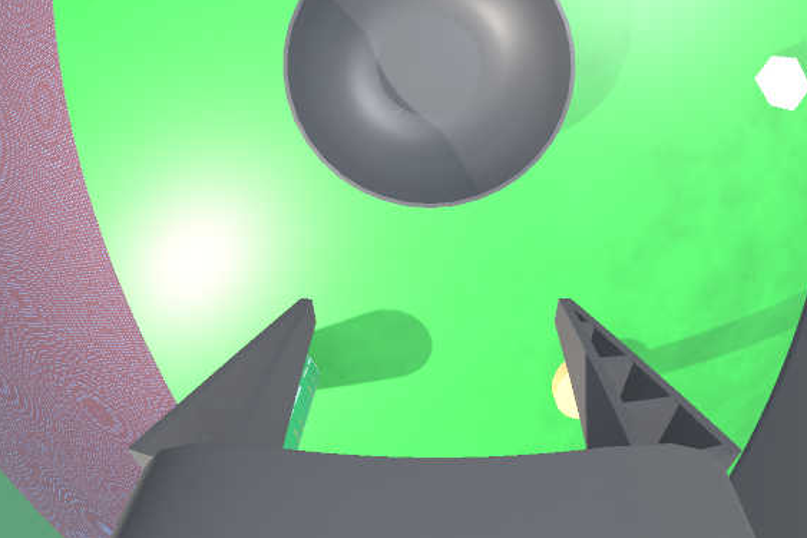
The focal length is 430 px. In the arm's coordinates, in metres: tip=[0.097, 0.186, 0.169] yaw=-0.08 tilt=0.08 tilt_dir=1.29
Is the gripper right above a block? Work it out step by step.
Block: at (783, 82)
Spot straight below the gripper: (429, 150)
Offset right in the picture ≈ 0.300 m
Offset up in the picture ≈ 0.078 m
Picture right, in the arm's axes = (cos(yaw), sin(yaw)) = (cos(-0.08), sin(-0.08)) = (0.997, -0.080)
Picture up, in the arm's axes = (-sin(yaw), cos(yaw)) = (0.080, 0.997)
Move = offset right × picture right + offset up × picture up = 0.300 × (0.997, -0.080) + 0.078 × (0.080, 0.997) = (0.305, 0.054) m
Goal = tip + move = (0.097, 0.186) + (0.305, 0.054) = (0.402, 0.240) m
Length of the move = √(0.305² + 0.054²) = 0.310 m
Lined up (within 0.02 m)? 0.310 ≥ 0.02, so no
